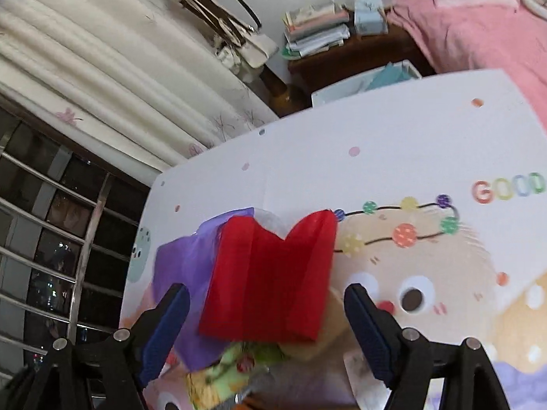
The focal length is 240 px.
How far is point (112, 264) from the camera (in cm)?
72.4
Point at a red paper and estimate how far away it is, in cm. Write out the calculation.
Position in the image: (268, 287)
Endpoints: (214, 265), (328, 283)
Size in the image = sqrt((328 - 214)^2 + (283 - 265)^2) = 115 px
Real size ≈ 9.0 cm
Distance from the camera = focal length * real size / size in the image = 240 * 9.0 / 115 = 18.8 cm
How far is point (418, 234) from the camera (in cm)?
18.3
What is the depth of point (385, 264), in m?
0.19
